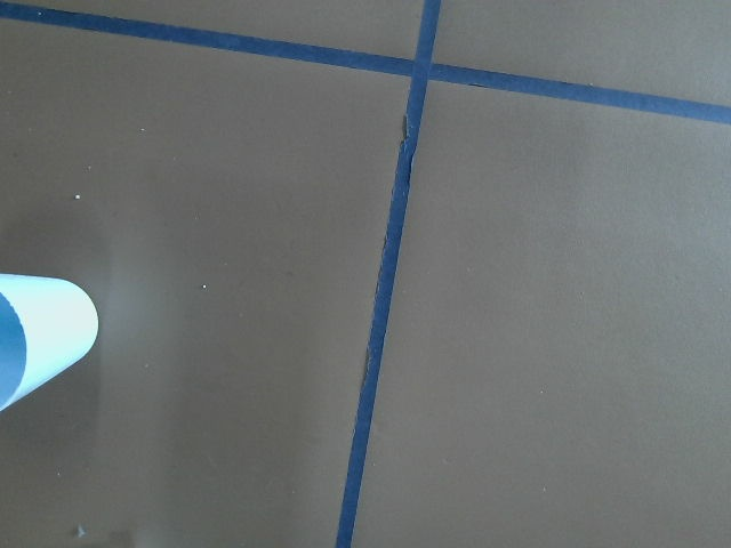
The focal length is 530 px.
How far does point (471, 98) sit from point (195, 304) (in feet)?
0.716

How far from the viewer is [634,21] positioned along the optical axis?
1.052 ft

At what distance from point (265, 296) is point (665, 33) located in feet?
0.970

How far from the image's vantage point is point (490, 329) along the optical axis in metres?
0.337

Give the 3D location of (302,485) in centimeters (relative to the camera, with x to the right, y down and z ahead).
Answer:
(-4.3, 14.1, 34.8)

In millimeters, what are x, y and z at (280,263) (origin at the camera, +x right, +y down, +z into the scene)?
(-56, -6, 339)

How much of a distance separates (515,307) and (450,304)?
41 millimetres

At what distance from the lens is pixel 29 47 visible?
1.102ft

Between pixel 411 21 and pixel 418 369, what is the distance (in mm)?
218

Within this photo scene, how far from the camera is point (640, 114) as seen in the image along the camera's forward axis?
32.4 centimetres

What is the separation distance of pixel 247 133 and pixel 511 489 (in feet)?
0.936

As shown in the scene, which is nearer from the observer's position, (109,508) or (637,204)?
(637,204)

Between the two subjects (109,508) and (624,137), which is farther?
(109,508)

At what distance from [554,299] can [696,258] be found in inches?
3.58

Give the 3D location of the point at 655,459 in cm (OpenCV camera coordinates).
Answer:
(18.5, 12.0, 33.8)

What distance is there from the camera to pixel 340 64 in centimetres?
32.9

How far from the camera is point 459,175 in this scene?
331 mm

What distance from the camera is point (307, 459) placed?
0.347 m

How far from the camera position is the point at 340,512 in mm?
348

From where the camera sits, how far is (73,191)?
34.1 cm
